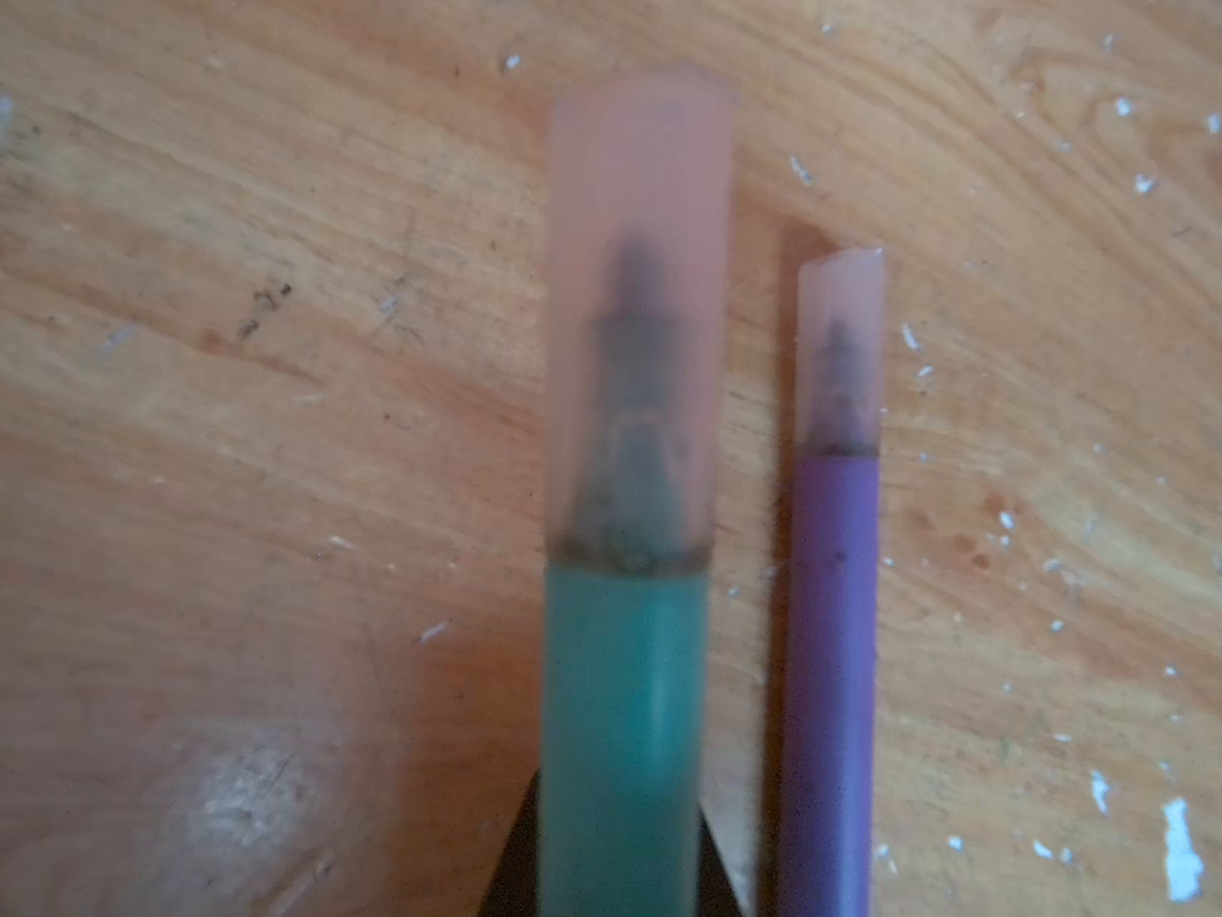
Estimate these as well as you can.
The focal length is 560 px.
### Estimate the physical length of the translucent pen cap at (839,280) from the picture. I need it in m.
0.04m.

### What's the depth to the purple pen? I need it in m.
0.10m.

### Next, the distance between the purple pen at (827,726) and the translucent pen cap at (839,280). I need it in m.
0.08m.

